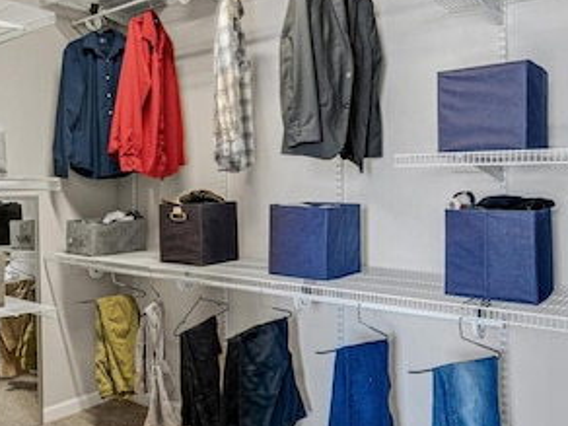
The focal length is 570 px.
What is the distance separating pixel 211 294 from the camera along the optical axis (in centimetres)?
298

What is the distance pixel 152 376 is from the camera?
2845 mm

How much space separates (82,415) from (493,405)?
2.14 meters

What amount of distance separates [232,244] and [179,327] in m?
0.71

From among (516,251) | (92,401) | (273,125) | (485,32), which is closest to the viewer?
(516,251)

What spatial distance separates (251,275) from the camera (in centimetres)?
232

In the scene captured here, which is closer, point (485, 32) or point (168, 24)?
point (485, 32)

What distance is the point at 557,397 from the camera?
2.11 metres

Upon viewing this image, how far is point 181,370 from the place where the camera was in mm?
2685

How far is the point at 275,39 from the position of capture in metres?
2.69

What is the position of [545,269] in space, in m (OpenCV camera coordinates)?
(0.80, 0.17, 1.89)

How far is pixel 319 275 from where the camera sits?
7.21 feet

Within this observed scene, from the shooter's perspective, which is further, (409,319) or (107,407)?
(107,407)

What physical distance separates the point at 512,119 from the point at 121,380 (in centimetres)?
231

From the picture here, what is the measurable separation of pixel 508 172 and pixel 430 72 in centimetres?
49

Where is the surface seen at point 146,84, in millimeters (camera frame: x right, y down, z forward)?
(-701, -652, 2803)

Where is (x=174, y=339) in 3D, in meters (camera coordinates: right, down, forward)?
(-0.62, 0.69, 3.15)

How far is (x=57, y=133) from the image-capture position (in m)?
2.97

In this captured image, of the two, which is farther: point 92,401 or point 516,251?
point 92,401

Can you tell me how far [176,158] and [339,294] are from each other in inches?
50.1

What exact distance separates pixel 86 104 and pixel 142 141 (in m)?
0.44

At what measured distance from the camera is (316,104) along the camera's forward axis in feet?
7.21

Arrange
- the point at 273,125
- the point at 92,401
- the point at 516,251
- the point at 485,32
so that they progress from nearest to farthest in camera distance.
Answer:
the point at 516,251 → the point at 485,32 → the point at 273,125 → the point at 92,401
